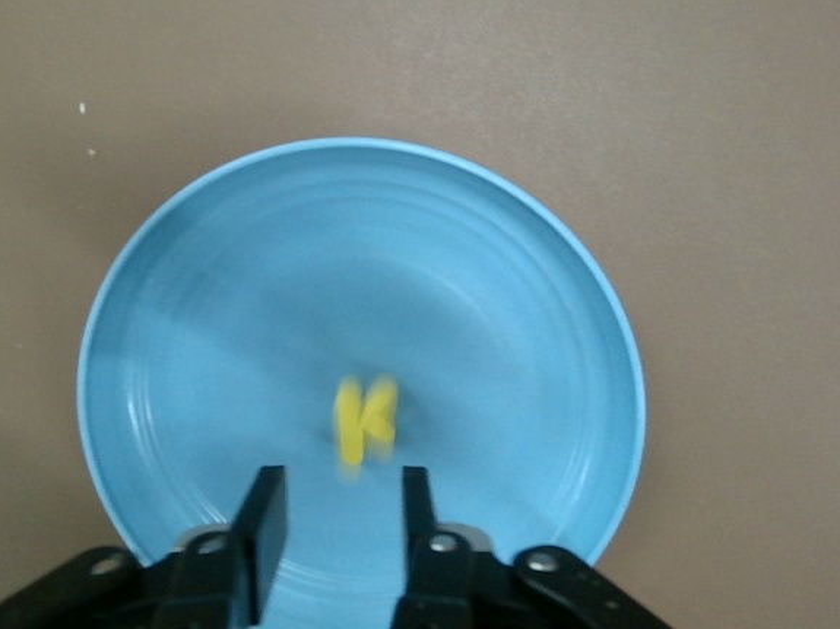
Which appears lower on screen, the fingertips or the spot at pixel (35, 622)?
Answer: the spot at pixel (35, 622)
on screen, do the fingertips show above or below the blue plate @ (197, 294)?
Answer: below
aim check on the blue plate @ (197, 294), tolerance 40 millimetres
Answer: no
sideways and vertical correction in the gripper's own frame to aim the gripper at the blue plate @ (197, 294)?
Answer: 56 millimetres left / 55 millimetres up
